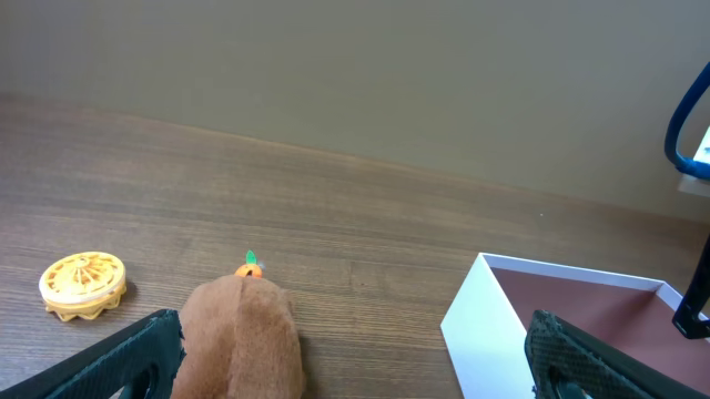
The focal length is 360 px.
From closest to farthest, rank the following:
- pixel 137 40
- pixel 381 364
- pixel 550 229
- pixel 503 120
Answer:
pixel 381 364, pixel 137 40, pixel 550 229, pixel 503 120

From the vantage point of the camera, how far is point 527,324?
334 mm

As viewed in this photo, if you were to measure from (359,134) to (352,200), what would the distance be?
0.513 feet

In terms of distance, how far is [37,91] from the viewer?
1.731 feet

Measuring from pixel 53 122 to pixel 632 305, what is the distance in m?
0.71

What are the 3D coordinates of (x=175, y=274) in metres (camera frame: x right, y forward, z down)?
(-0.157, 0.311, 0.064)

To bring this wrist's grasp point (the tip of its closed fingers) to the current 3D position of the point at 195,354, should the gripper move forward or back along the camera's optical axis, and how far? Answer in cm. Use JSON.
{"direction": "forward", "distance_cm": 8.6}

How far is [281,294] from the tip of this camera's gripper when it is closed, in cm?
14.7

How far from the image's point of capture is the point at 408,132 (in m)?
0.61

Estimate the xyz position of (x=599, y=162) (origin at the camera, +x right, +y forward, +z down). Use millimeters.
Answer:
(459, 674, -72)

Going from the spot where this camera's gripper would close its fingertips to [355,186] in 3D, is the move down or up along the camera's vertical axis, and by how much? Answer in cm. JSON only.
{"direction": "up", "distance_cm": 5.4}

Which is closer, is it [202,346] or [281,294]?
[202,346]

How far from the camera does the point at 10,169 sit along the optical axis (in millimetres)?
375

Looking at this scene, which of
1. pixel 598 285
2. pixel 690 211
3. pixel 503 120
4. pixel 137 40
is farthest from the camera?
pixel 690 211

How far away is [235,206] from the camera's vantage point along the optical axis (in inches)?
16.41

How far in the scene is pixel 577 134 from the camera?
2.097 ft

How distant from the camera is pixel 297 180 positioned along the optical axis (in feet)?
1.65

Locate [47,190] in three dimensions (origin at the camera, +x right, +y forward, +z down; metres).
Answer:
(-0.315, 0.362, -0.011)

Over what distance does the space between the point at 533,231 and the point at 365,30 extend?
1.288 ft

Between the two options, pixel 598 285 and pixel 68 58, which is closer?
pixel 598 285

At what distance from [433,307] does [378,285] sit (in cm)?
5.7

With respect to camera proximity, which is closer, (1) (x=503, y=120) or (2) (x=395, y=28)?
(2) (x=395, y=28)

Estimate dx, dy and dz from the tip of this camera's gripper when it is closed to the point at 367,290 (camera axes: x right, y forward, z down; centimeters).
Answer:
(1.2, 25.7, 5.5)

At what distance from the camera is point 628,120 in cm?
63.1

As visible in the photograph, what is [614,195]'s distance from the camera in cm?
71.9

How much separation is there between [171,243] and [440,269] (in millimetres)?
283

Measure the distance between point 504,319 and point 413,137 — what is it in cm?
42.0
